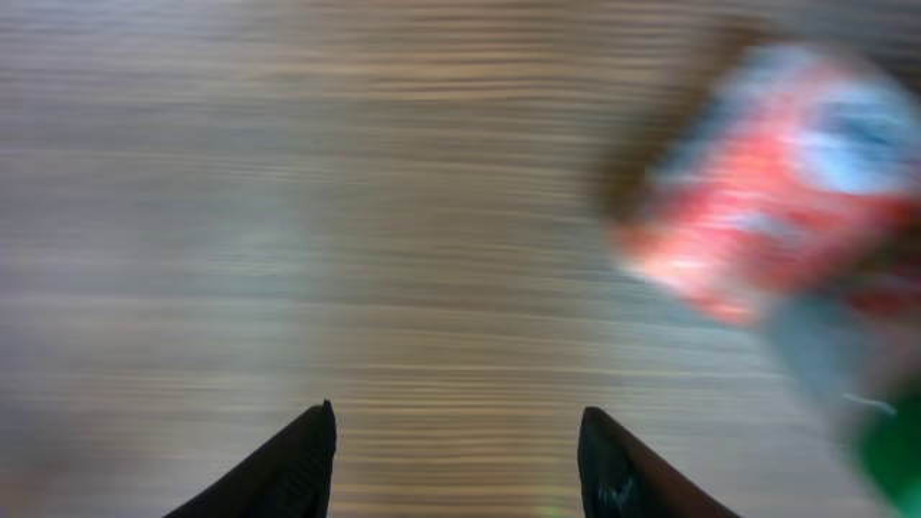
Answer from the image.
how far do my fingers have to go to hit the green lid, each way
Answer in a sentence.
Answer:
Getting the fingertips onto the green lid requires moving 11.2 centimetres right, 2.3 centimetres down and 1.8 centimetres forward.
